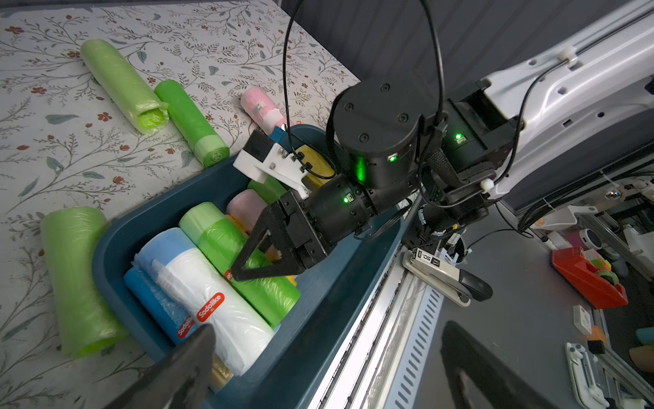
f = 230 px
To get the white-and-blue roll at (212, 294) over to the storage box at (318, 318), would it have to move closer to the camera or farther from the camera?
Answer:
Farther
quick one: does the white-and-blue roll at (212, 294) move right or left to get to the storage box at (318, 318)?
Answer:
Right
